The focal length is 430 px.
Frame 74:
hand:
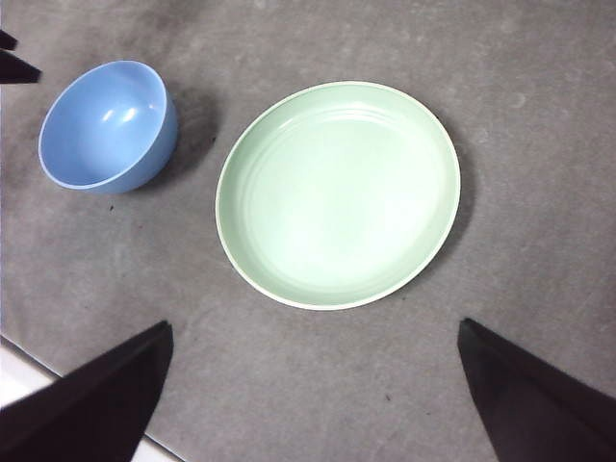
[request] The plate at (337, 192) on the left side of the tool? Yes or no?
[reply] No
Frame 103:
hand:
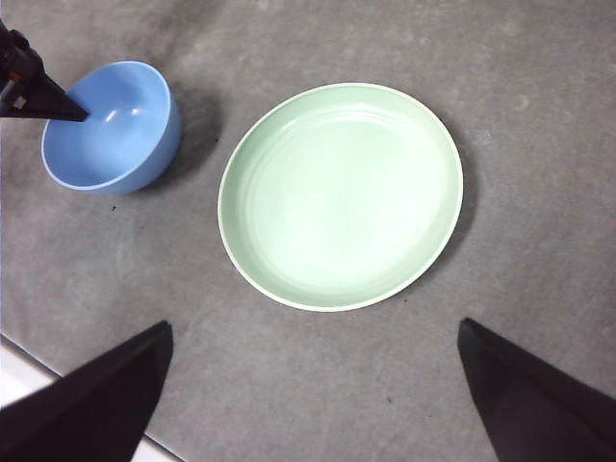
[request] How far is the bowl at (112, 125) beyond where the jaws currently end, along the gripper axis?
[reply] 14.1 inches
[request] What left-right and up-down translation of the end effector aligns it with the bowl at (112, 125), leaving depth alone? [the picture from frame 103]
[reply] Left: 8.3 inches and up: 0.4 inches
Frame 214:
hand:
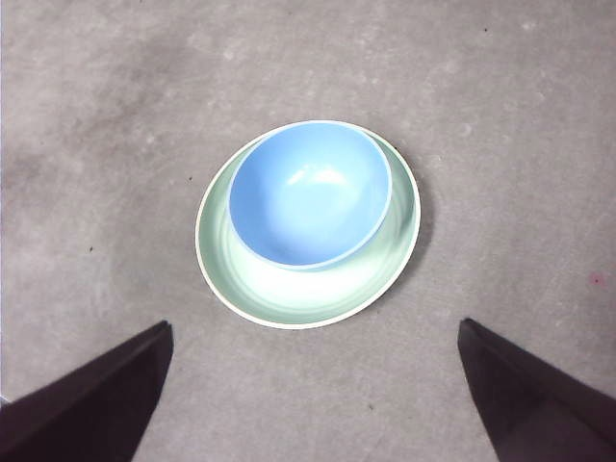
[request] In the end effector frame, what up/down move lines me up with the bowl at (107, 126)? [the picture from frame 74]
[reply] Up: 0.3 inches
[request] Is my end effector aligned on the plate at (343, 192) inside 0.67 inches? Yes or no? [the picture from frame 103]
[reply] No
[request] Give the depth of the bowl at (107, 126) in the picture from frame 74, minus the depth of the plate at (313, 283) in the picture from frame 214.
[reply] 3.2 inches
